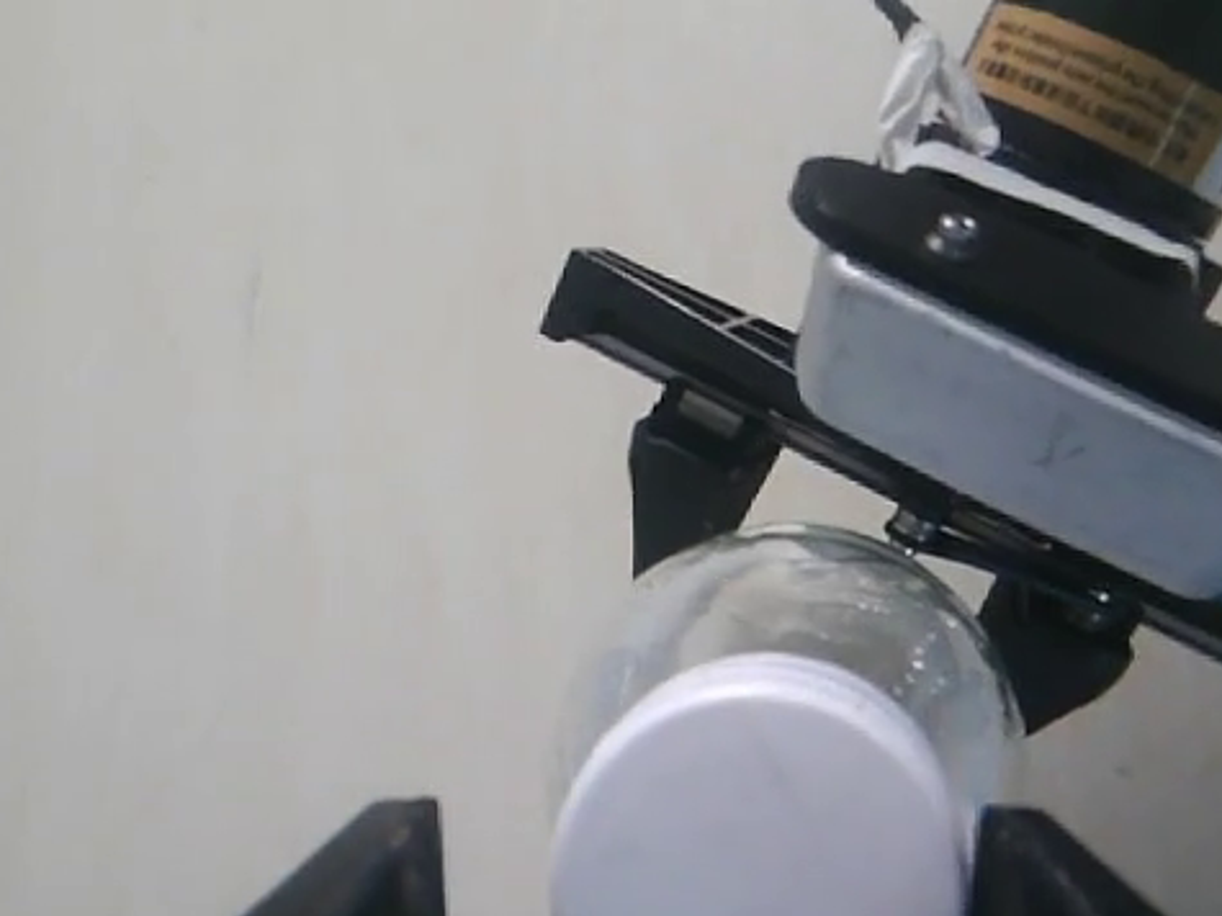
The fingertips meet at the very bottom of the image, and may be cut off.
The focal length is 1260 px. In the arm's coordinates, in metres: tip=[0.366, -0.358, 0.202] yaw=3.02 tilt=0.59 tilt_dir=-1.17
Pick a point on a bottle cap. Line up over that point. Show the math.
Bottle cap: at (757, 901)
Going straight down, the gripper lands at: (722, 898)
Error right in the picture ≈ 0.004 m
Error up in the picture ≈ 0.000 m
Picture right, in the arm's axes = (cos(yaw), sin(yaw)) = (cos(3.02), sin(3.02)) = (-0.993, 0.121)
Picture up, in the arm's axes = (-sin(yaw), cos(yaw)) = (-0.121, -0.993)
Move = error right · picture right + error up · picture up = 0.004 · (-0.993, 0.121) + 0.000 · (-0.121, -0.993) = (-0.004, 0.000) m
Goal = tip + move = (0.366, -0.358) + (-0.004, 0.000) = (0.362, -0.358) m
Distance to move = √((-0.004)² + 0.000²) = 0.004 m
Lined up to begin with (within 0.02 m)? 0.004 < 0.02, so yes
